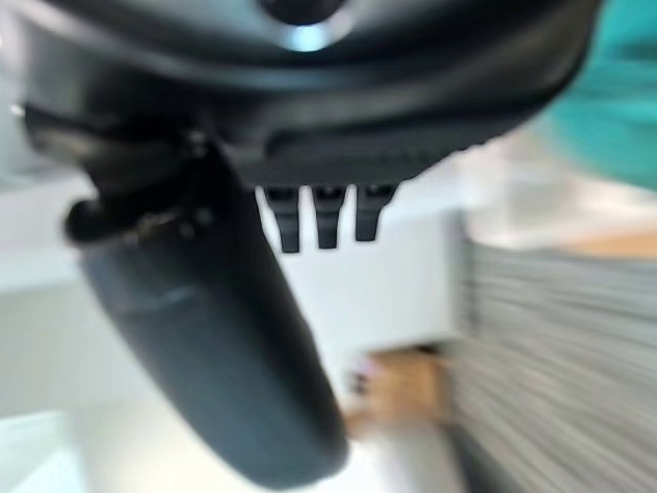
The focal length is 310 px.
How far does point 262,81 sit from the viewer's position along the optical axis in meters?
0.055

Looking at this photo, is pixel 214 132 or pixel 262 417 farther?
pixel 262 417

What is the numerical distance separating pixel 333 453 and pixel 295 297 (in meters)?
0.060

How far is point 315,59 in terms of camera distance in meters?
0.053

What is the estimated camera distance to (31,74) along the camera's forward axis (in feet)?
0.170

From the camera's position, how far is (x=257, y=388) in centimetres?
8.0

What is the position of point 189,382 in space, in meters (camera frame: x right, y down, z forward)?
(-0.033, 0.033, 0.074)

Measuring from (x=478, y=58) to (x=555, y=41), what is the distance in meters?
0.016

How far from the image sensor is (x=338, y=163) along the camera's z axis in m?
0.080

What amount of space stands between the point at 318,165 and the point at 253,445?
8.4 cm

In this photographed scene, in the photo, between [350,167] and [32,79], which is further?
[350,167]

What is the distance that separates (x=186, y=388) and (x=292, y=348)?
1.07 inches

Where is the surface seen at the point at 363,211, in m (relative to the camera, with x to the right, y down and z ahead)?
(0.017, -0.017, 0.152)

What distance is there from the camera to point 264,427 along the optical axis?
3.56 inches

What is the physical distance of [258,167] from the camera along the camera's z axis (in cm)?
7.5

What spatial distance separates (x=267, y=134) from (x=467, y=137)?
48mm

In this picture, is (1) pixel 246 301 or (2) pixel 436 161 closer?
(1) pixel 246 301

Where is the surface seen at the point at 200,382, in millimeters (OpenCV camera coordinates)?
(-31, 33, 75)

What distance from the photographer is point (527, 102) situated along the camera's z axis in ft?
0.222

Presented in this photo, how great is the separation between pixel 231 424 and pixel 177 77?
0.280ft

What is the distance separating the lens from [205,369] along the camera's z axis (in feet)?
0.237
